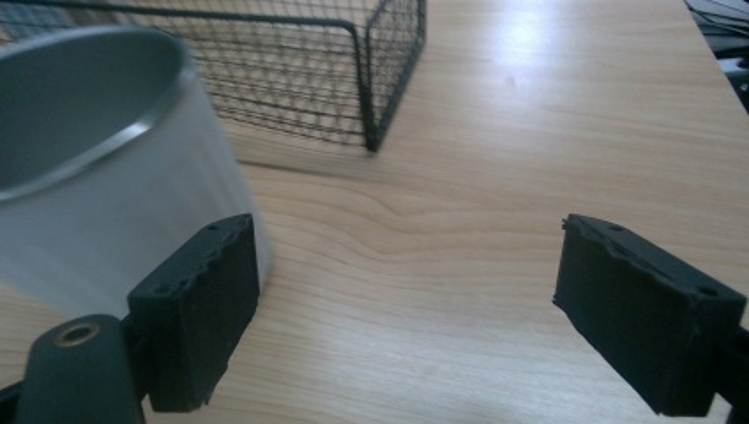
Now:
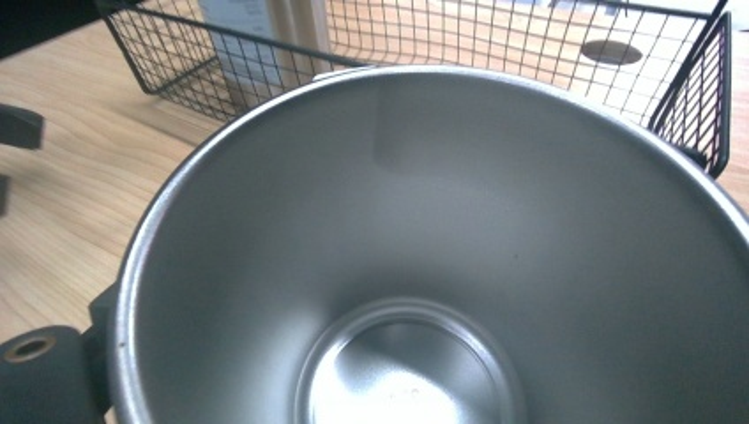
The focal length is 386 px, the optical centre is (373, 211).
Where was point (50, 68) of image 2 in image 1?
out of view
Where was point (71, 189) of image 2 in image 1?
out of view
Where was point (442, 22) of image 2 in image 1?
out of view
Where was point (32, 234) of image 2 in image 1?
out of view
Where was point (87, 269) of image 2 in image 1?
out of view
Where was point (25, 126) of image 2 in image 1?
out of view
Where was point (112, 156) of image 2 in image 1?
out of view
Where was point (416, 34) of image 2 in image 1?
out of view
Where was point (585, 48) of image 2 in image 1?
out of view
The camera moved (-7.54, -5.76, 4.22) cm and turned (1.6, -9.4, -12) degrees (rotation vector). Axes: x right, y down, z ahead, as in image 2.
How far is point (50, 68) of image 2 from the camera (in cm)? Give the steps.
Same point in image 1: out of view, so can't triangulate
Depth by eye: about 38.9 cm
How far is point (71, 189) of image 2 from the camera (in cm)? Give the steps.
Same point in image 1: out of view, so can't triangulate
Depth by eye: about 25.7 cm
